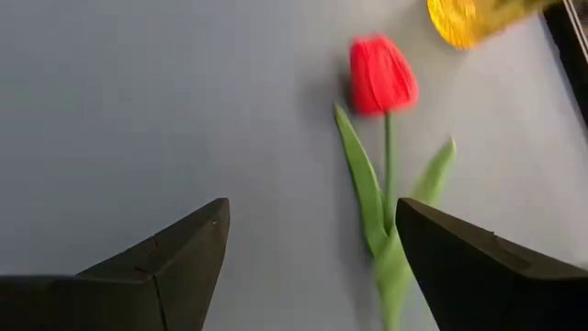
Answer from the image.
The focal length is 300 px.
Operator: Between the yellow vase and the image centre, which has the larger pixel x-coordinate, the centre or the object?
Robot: the object
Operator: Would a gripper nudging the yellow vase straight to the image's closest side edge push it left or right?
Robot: right
